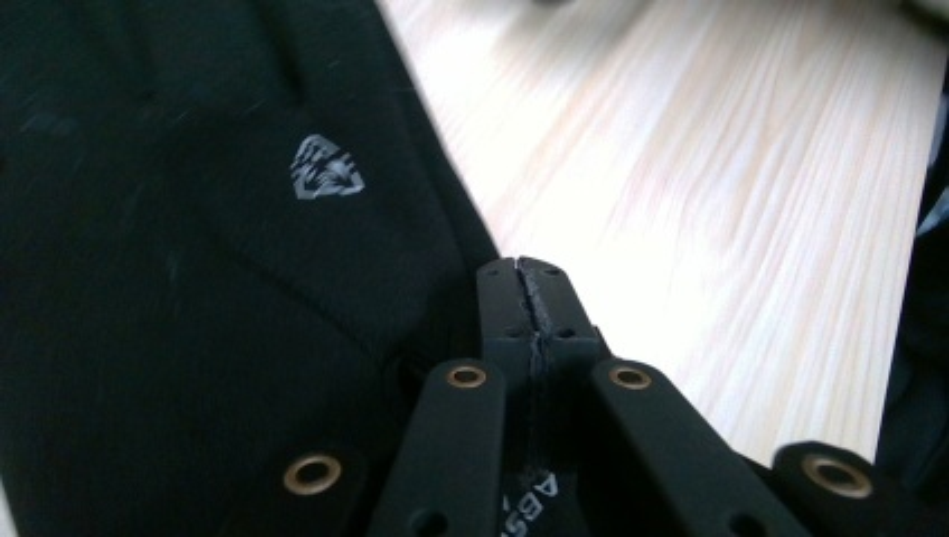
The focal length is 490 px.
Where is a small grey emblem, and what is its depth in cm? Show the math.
Location: (327, 168)
Edge pixels: (292, 169), (352, 162)
Size in the image = √((352 - 292)² + (169 - 162)²) = 60 px
Real size ≈ 1.3 cm
Depth = focal length · real size / size in the image = 490 · 1.3 / 60 = 10.6 cm
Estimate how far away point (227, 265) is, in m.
0.092
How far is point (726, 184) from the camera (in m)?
0.162
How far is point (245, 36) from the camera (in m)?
0.114
